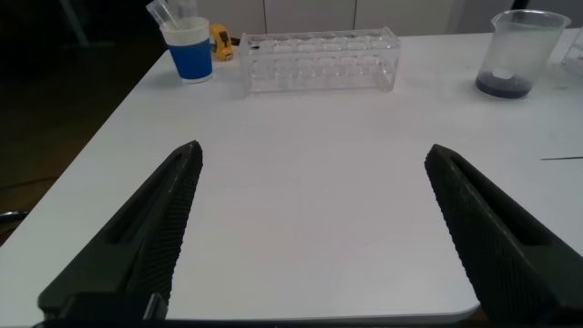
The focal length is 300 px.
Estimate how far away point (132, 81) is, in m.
2.24
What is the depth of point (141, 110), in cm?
45.2
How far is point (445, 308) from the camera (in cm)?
21.4
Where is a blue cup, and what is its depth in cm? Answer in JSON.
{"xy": [187, 41], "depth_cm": 46.2}
